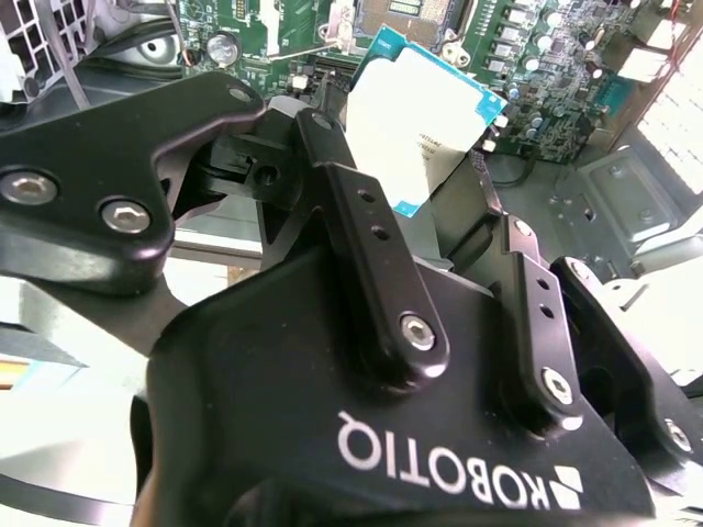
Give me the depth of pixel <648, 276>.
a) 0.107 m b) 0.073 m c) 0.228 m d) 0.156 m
c) 0.228 m
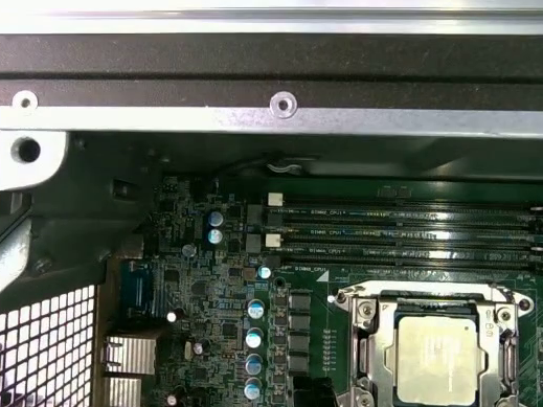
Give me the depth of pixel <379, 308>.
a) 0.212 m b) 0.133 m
a) 0.212 m
